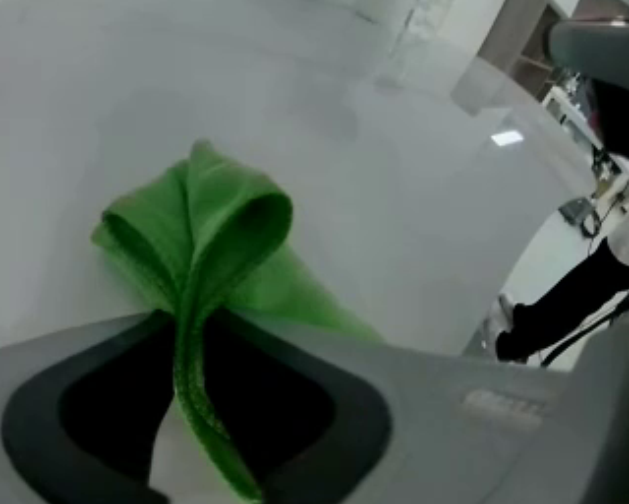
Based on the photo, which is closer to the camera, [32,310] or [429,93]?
[32,310]

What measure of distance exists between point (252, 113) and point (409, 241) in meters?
0.139

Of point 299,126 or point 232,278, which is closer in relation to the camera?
point 232,278

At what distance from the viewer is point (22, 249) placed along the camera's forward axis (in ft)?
0.303

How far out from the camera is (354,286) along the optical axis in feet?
0.554

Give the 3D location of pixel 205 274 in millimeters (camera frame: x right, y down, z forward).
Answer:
(-38, 9, 104)

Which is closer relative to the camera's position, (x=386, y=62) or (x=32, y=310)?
(x=32, y=310)

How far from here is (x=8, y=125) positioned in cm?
10.5

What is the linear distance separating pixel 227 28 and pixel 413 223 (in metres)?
0.275

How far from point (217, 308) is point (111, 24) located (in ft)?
0.997

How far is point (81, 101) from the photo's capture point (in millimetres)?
138

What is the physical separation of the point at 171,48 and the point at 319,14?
29.4 cm

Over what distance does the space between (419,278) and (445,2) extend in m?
0.552

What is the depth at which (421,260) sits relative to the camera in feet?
0.655

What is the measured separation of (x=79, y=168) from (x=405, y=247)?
0.659 feet

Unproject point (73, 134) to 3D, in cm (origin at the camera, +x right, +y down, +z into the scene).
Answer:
(-13.9, -6.4, 12.6)

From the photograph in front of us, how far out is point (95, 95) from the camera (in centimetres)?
14.5

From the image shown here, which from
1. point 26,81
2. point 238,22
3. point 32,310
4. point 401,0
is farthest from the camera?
point 401,0

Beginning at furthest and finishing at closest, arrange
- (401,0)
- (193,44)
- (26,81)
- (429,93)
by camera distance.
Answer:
(401,0)
(429,93)
(193,44)
(26,81)

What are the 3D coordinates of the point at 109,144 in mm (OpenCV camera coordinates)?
(-116, -59, 135)

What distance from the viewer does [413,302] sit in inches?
7.17

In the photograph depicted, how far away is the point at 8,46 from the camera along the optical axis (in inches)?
4.85

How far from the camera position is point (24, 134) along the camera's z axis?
0.109 m
